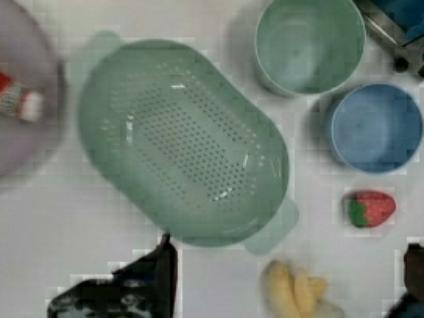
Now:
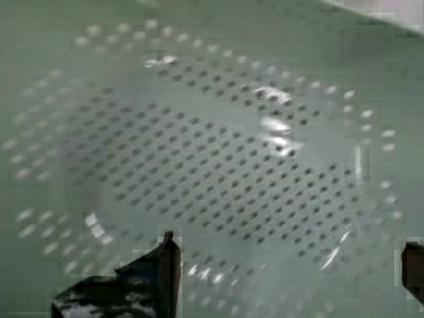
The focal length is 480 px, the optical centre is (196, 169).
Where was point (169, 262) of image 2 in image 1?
on the gripper
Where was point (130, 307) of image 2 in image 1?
on the gripper
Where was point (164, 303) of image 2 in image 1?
on the gripper
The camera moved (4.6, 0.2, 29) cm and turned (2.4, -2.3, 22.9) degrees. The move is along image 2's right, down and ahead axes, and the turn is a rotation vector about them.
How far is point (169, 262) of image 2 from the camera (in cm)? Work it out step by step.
Match in image 1: it moves with the camera, so can't triangulate
Depth by eye ≈ 13.9 cm
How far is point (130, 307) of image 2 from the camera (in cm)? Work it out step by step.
Match in image 1: it moves with the camera, so can't triangulate
Depth by eye ≈ 10.9 cm
